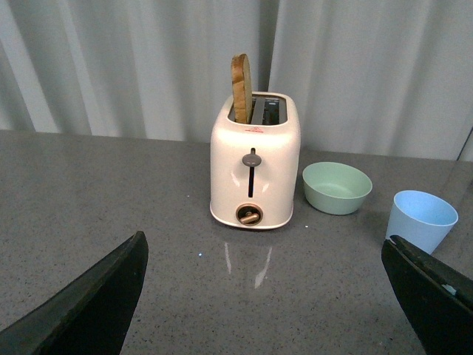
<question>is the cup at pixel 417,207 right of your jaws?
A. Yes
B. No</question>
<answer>A</answer>
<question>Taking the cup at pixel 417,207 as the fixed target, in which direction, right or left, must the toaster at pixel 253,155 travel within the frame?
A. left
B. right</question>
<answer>B</answer>
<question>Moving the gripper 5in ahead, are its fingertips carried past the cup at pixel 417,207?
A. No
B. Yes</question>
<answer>A</answer>
